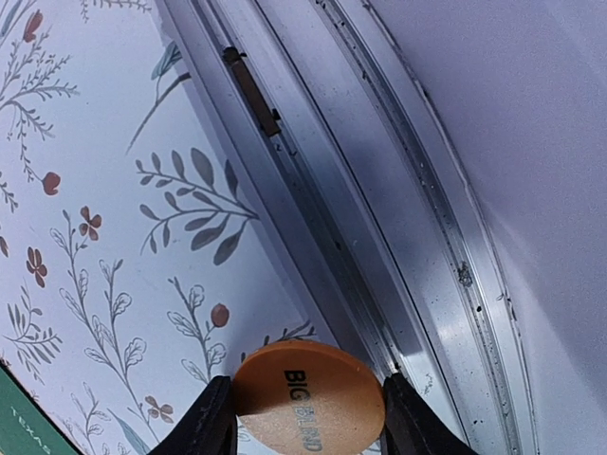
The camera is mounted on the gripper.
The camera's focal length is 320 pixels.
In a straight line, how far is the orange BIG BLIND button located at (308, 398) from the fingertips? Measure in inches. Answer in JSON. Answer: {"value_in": 0.7}
